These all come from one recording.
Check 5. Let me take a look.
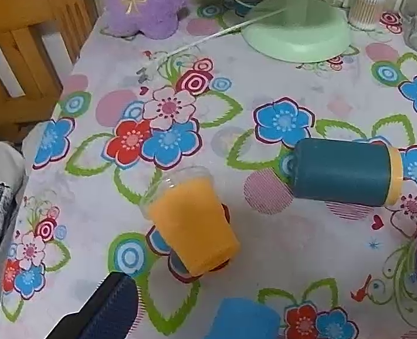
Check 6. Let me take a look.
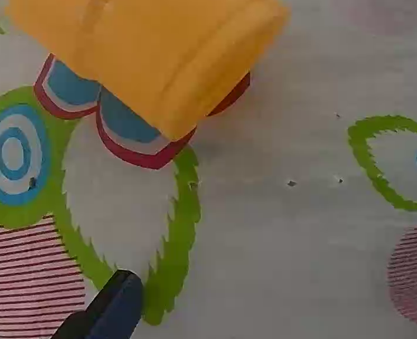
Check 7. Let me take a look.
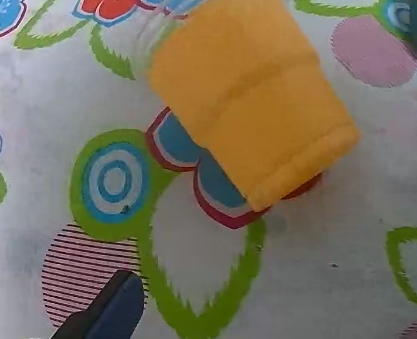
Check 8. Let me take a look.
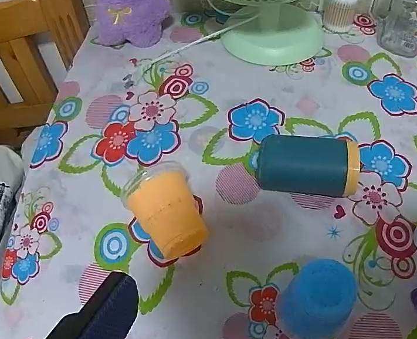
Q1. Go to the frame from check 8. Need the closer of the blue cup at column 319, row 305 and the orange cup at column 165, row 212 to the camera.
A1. The blue cup, it seems.

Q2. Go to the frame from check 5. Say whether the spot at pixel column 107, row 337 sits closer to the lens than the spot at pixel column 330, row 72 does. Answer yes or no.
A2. yes

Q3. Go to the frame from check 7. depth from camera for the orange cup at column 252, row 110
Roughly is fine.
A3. Somewhere near 5 inches.

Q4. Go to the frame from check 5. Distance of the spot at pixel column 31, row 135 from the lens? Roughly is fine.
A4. Depth: 28 inches.

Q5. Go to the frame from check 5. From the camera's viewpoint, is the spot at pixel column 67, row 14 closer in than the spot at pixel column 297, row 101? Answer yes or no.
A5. no

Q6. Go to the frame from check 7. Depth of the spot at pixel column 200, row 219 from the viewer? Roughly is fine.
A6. 6 inches from the camera.

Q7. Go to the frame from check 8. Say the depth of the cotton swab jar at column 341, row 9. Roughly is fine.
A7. Close to 21 inches.

